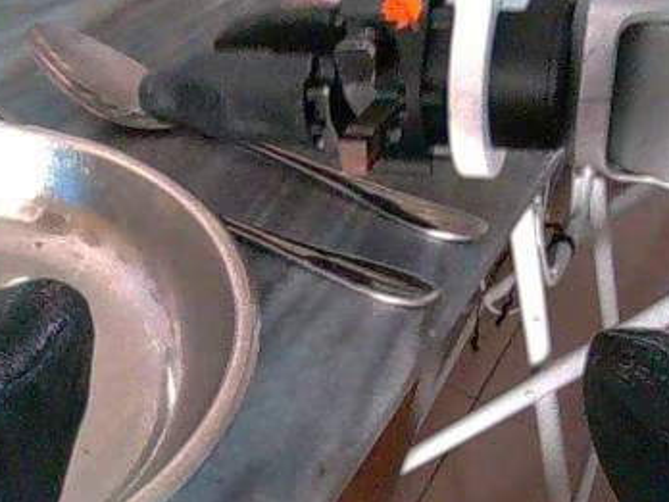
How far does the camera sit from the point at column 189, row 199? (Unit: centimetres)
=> 22.1
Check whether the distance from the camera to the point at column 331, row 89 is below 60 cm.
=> Yes.
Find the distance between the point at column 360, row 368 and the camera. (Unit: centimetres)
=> 23.0
